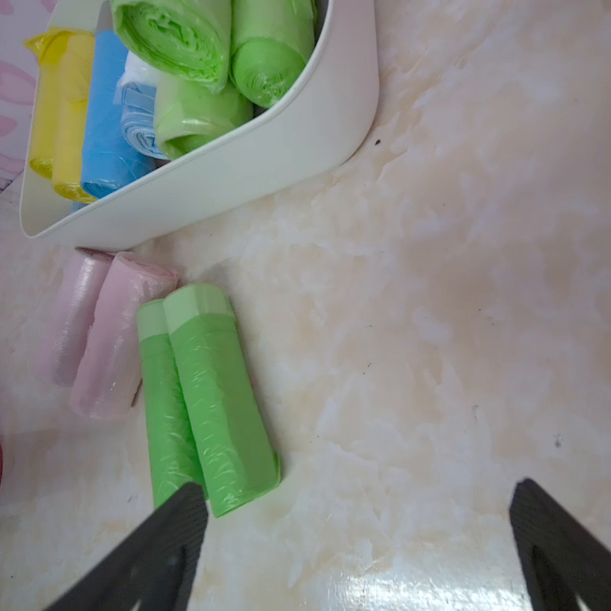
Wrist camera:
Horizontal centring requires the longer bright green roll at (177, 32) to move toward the right.
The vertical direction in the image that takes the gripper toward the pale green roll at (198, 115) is up.
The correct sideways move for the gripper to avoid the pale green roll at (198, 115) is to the right.
